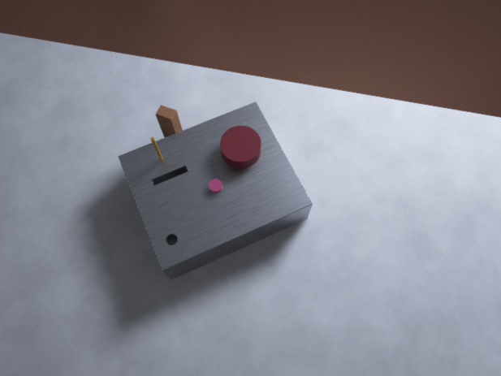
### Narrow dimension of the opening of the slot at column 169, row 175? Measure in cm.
~0.9 centimeters.

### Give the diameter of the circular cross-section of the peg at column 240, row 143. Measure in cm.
~5.0 centimeters.

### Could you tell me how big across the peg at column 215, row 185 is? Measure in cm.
~1.6 centimeters.

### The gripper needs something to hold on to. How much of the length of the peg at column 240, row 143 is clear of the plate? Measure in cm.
~1.9 centimeters.

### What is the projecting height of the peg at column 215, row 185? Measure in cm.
~0.6 centimeters.

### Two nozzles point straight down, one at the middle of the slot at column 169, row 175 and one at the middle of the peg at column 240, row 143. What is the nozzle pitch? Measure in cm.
~9.3 centimeters.

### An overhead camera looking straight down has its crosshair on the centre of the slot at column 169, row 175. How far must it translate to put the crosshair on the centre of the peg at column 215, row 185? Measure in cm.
~5.9 centimeters.

